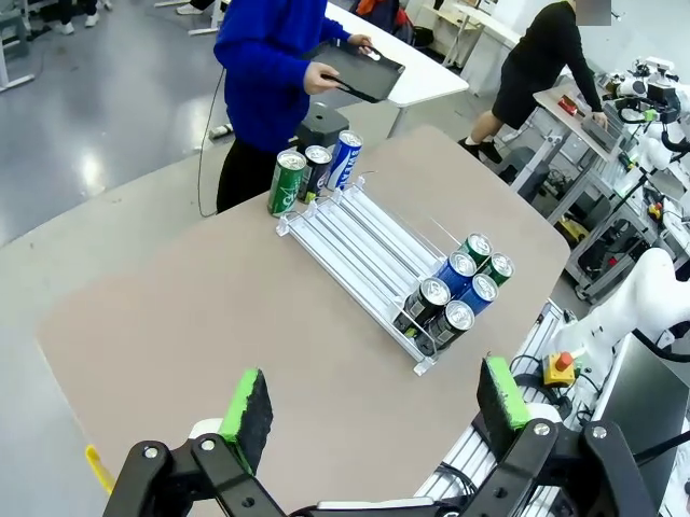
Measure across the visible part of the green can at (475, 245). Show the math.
Real size: about 5.2 cm
Edges: (467, 237), (487, 258)
Size in pixels = sqrt((487 - 467)^2 + (258 - 237)^2) = 29 px
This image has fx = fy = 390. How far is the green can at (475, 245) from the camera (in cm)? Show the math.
Distance from the camera = focal length * real size / size in pixels = 390 * 5.2 / 29 = 69.9 cm
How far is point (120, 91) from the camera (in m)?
2.208
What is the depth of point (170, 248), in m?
0.644
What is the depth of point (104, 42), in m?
2.541
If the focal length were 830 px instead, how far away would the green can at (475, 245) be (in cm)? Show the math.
Distance from the camera = focal length * real size / size in pixels = 830 * 5.2 / 29 = 148.8 cm
